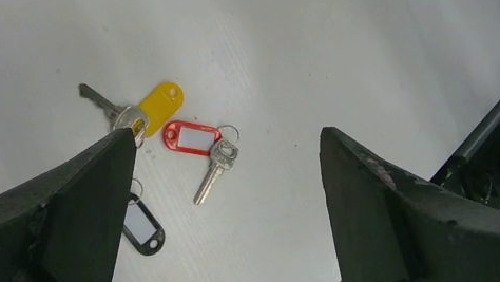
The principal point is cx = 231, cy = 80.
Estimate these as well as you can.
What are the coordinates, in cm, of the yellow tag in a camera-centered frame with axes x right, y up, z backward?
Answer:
-4.8, -1.4, -29.8
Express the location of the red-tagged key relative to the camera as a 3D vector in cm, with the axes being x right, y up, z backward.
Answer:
-3.4, -4.1, -30.1
